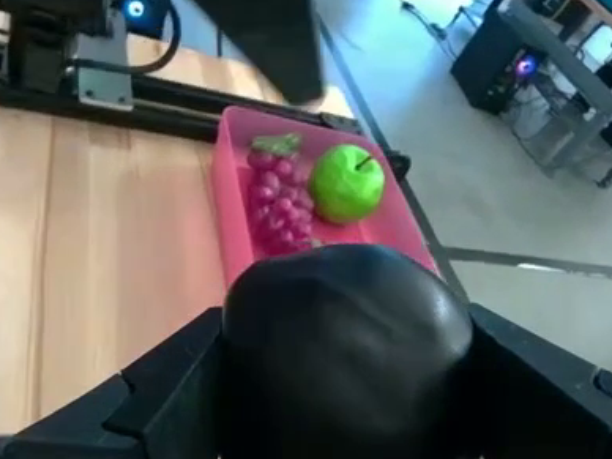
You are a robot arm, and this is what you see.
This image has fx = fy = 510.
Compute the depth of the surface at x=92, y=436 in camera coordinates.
5.7 cm

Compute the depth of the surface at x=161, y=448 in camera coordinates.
6.3 cm

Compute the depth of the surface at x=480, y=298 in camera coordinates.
203.3 cm

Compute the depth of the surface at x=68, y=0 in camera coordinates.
41.5 cm

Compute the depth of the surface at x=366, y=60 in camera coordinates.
313.9 cm

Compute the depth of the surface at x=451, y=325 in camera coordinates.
8.6 cm

